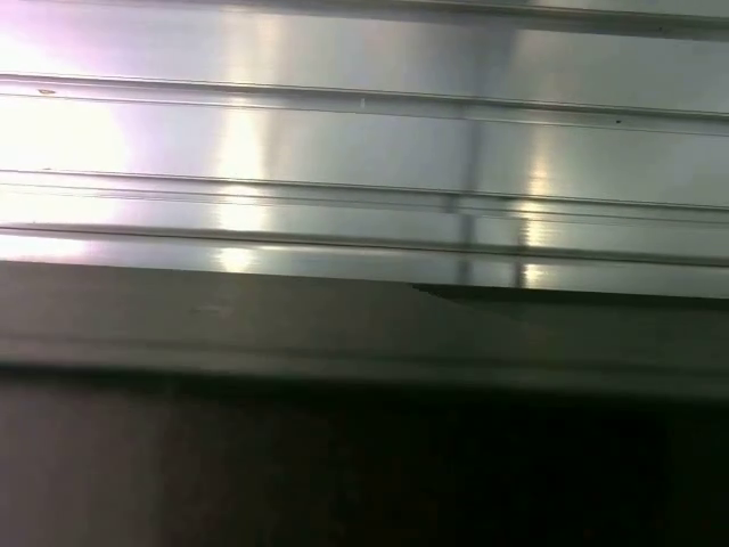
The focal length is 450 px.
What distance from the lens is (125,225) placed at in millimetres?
206

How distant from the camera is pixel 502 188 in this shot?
0.20 metres

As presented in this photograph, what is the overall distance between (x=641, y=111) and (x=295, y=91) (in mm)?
153

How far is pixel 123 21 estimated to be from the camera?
19.0 cm

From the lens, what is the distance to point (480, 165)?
200 millimetres

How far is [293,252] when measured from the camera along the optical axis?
20.9 cm

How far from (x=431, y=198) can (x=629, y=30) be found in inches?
4.43

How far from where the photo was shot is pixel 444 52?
19.4 cm

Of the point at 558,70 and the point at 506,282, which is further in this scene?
the point at 506,282

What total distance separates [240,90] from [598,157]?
0.16 m

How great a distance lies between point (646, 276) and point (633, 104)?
3.17 inches

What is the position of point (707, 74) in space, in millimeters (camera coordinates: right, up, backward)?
(151, 90, -196)

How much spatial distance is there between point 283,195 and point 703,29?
0.651 feet

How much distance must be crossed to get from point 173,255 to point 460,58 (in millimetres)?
156

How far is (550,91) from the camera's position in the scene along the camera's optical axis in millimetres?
196

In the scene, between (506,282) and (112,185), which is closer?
(112,185)

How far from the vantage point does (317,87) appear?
0.19 m

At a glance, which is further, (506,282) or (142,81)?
(506,282)

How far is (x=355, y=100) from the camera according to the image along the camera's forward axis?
0.646 feet

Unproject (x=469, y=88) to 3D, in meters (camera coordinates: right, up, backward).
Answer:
(0.046, 0.083, -0.195)

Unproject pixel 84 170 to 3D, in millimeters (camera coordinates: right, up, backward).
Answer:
(-123, 48, -196)
